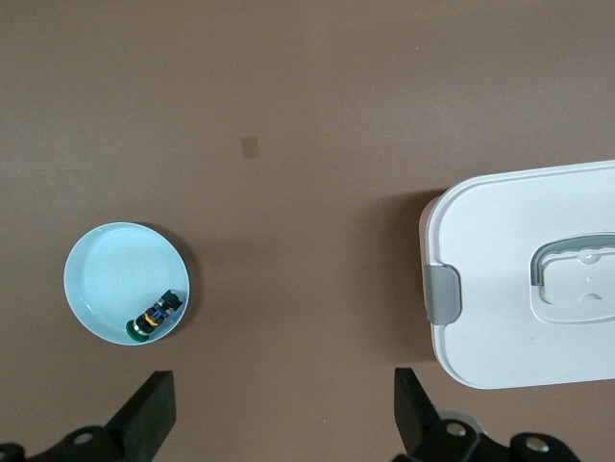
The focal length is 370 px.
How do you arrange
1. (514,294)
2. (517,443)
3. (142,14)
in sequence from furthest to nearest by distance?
1. (142,14)
2. (514,294)
3. (517,443)

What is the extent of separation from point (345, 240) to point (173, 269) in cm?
25.8

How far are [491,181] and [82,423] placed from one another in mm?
693

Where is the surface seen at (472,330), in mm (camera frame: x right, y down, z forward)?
(174, 103, 399)

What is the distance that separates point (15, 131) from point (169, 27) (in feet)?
0.883

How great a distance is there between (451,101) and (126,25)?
46.0 cm

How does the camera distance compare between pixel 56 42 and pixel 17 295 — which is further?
pixel 17 295

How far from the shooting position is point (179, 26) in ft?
1.663

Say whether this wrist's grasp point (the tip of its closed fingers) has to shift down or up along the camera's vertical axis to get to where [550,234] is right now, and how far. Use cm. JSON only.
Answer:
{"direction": "up", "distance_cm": 6.3}

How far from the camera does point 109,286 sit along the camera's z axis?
0.560 m

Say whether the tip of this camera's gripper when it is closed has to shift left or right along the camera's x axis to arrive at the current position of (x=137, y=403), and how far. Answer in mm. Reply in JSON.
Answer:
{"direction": "left", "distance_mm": 46}

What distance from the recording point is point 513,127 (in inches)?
20.28

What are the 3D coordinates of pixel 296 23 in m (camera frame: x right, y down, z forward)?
(-0.019, -0.287, 0.503)

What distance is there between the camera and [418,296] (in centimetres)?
55.2

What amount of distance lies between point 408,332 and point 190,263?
1.125 ft

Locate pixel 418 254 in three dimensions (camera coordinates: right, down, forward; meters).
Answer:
(0.157, 0.028, 0.543)

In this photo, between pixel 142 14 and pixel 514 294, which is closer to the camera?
pixel 514 294

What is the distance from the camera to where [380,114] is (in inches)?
20.35

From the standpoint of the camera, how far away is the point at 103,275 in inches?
21.96

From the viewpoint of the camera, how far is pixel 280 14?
1.648ft

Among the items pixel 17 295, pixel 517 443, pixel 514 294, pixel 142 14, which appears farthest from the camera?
pixel 17 295

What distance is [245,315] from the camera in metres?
0.562

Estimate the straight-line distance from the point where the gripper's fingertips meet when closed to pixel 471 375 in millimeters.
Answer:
321

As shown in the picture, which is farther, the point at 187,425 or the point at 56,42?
the point at 187,425

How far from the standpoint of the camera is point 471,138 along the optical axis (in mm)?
518

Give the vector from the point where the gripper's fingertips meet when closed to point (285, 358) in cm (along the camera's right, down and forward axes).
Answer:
(-2.8, 12.7, 40.7)

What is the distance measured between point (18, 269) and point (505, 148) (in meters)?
0.740
